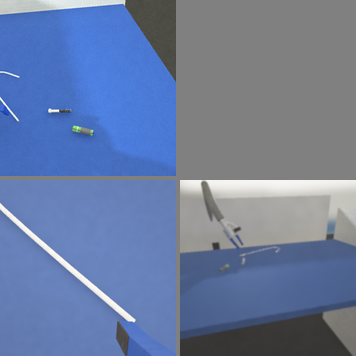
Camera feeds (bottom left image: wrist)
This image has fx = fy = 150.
distance from the surface at 53,226 to the surface at 70,261 is roughly 2.0 inches
Checking the surface at 13,202 against the surface at 163,319, the one with less depth is the surface at 163,319.
The surface at 53,226 sits 7.1 inches from the camera.
The surface at 70,261 is at a depth of 6.4 inches.
